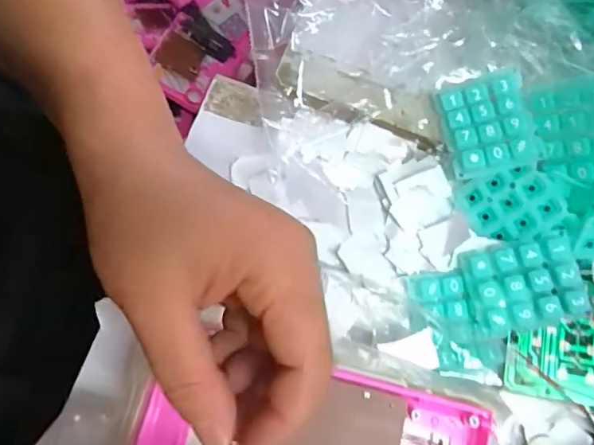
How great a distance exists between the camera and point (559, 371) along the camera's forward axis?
27.8 centimetres

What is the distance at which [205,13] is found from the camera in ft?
3.186

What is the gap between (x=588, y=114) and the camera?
26.9 cm

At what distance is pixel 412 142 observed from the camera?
0.318 meters

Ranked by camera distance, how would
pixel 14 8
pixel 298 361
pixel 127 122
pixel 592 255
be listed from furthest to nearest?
pixel 592 255, pixel 14 8, pixel 127 122, pixel 298 361

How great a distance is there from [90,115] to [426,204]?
0.196 m

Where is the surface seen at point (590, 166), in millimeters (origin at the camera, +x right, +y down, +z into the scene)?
(160, -30, 277)

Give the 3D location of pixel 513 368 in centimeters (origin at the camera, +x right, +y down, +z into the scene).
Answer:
(12.0, 8.0, 28.0)

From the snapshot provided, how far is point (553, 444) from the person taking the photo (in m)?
0.280

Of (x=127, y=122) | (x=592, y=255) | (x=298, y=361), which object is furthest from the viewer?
(x=592, y=255)

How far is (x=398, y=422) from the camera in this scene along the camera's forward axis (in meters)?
0.251

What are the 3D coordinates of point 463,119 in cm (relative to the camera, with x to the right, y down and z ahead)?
(9.9, -6.1, 30.2)

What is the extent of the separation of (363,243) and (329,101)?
0.091 metres

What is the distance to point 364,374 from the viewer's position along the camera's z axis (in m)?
0.251

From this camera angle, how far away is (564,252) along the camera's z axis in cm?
27.5

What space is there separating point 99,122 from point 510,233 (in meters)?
0.230

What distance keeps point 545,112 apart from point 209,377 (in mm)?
233

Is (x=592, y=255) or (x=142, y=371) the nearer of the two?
(x=142, y=371)

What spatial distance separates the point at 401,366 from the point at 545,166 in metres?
0.141

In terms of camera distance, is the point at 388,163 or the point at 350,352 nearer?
the point at 350,352

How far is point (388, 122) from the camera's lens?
317 millimetres

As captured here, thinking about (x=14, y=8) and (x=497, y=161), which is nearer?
(x=14, y=8)

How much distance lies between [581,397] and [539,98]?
165mm
